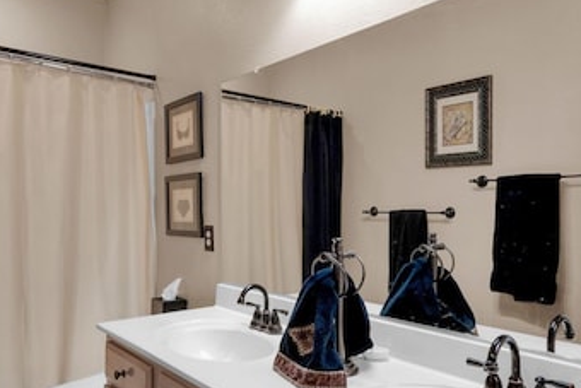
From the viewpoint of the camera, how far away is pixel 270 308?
1.77m

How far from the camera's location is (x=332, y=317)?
1176mm

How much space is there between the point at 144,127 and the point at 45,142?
49cm

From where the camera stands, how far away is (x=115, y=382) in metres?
1.64

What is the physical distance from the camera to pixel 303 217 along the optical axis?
1.69m

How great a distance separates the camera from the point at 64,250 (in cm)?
235

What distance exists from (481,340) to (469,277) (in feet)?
0.52

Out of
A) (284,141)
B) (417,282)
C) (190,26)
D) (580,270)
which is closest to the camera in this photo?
(580,270)

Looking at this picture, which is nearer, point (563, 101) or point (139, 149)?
point (563, 101)

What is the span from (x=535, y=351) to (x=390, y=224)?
491 mm

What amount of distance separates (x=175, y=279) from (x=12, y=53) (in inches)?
50.5

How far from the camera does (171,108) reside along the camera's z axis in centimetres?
239

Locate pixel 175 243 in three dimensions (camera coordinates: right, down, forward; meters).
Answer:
(-0.58, 0.25, 2.39)

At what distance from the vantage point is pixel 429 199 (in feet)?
4.29

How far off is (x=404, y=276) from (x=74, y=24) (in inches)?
103

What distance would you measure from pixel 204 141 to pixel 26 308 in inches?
45.9

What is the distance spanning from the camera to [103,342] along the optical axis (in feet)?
8.01

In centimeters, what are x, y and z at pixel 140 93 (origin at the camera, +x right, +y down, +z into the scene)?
(-79, -53, 255)

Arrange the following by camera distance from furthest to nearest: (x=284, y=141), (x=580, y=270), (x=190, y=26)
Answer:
(x=190, y=26) → (x=284, y=141) → (x=580, y=270)

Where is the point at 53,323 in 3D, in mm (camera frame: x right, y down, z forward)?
(-1154, 635, 2307)

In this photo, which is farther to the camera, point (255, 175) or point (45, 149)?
point (45, 149)

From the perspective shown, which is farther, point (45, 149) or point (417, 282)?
point (45, 149)

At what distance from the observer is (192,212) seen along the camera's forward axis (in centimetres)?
221
